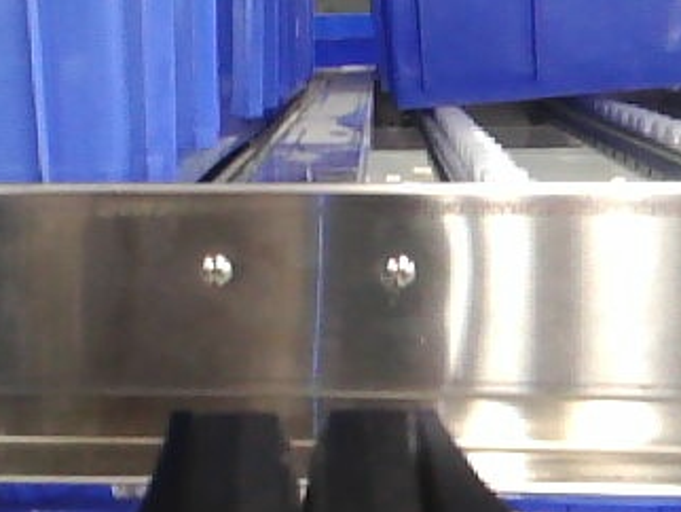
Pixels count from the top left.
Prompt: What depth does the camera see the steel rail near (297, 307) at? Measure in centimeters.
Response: 32.4 centimeters

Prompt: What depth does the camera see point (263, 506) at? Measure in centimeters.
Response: 9.3 centimeters

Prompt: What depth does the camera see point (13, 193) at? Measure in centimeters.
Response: 31.5 centimeters

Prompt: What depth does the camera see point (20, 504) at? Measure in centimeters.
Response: 91.6 centimeters

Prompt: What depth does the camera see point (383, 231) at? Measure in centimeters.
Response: 31.9 centimeters

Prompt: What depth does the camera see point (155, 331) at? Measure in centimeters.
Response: 32.5 centimeters

